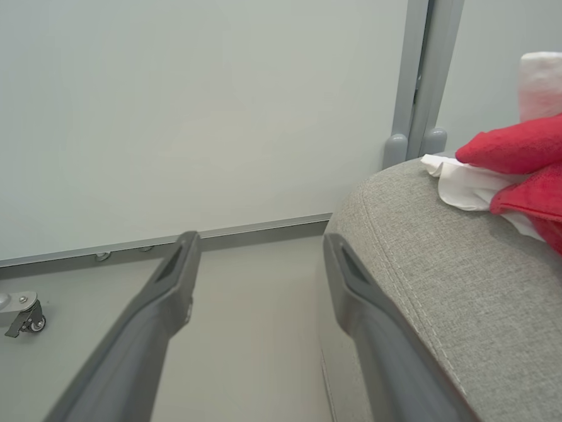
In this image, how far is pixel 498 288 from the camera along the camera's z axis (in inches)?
7.14

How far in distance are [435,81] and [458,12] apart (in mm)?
98

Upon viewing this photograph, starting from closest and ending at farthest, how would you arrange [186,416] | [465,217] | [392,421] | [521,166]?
[392,421] < [521,166] < [465,217] < [186,416]

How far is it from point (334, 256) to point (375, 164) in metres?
0.538

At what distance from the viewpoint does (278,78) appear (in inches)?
18.92

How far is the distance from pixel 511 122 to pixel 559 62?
483 millimetres

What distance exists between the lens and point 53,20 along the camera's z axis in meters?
0.383

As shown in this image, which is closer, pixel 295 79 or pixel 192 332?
pixel 295 79

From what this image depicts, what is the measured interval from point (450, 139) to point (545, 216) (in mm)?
467

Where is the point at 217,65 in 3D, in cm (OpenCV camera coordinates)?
(-9.5, -21.6, 45.6)

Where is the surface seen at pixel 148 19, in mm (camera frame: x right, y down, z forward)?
(-181, -262, 405)

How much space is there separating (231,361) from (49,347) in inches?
14.34

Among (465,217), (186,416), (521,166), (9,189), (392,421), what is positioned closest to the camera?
(392,421)

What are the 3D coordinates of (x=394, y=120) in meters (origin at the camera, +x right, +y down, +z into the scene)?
(0.193, -0.155, 0.551)

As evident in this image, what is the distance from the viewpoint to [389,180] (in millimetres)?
297

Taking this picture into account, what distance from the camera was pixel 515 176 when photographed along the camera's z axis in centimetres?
20.2

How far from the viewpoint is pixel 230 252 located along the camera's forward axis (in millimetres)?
698

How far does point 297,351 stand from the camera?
1.668 feet

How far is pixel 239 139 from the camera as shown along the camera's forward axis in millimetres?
532

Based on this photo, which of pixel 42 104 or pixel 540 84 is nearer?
pixel 540 84

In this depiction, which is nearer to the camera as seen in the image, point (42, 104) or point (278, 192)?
point (42, 104)

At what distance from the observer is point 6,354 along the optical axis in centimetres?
52.8

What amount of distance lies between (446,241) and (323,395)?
351 mm
